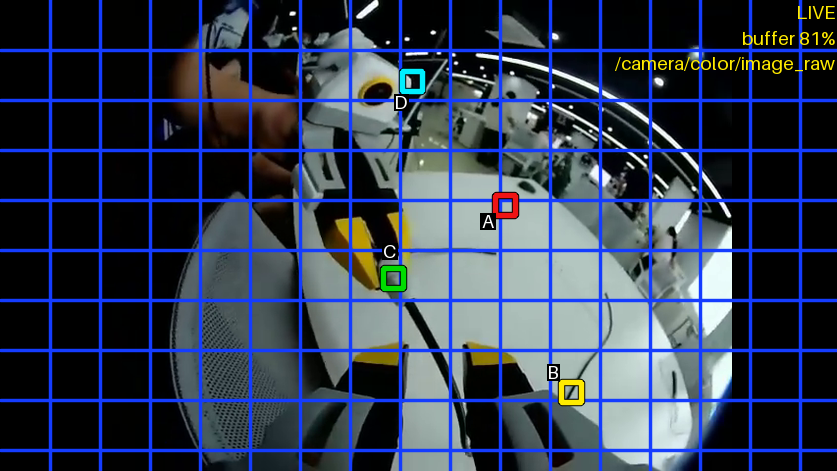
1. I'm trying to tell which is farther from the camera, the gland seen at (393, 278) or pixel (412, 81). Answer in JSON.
{"result": "pixel (412, 81)"}
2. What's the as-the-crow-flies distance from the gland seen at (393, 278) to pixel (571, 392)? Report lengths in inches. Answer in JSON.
{"result_in": 15.9}
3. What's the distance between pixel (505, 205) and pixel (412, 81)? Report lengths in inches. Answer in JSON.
{"result_in": 20.5}
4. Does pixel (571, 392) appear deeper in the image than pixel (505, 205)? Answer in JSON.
{"result": false}
